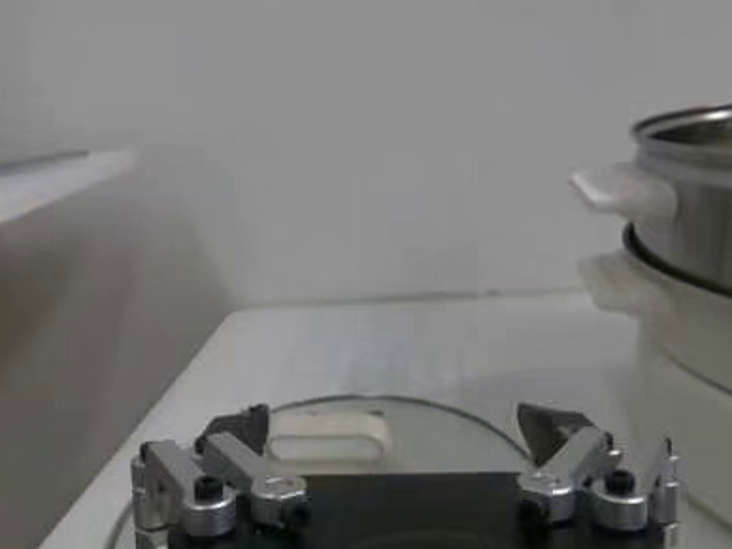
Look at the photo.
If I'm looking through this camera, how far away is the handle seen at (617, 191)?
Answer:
14.0 inches
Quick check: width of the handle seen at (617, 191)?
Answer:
2.1 inches
